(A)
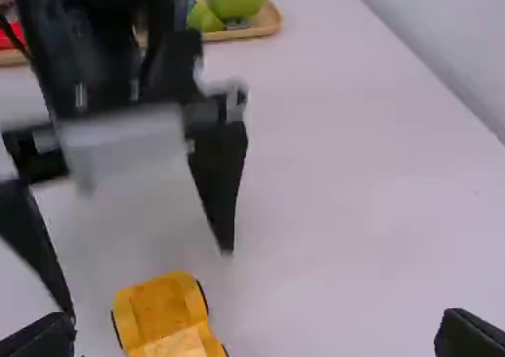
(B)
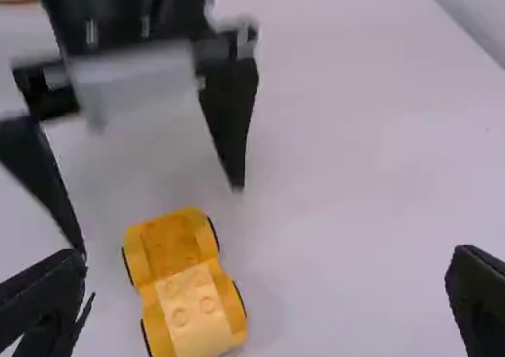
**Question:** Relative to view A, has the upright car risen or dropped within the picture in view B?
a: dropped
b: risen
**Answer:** b: risen

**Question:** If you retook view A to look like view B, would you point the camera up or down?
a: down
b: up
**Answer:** a: down

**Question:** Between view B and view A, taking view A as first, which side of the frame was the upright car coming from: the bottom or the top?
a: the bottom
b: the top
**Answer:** a: the bottom

